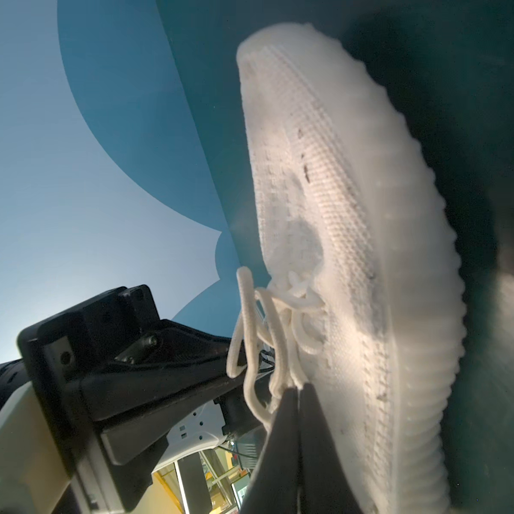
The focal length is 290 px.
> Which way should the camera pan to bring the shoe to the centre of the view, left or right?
right
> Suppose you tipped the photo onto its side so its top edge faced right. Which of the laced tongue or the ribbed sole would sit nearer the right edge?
the ribbed sole
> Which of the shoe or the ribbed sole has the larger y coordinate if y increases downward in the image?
the shoe
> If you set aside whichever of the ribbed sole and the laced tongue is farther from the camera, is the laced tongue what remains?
no
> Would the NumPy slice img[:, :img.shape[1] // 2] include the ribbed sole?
no
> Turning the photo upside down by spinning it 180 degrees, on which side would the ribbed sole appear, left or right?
left
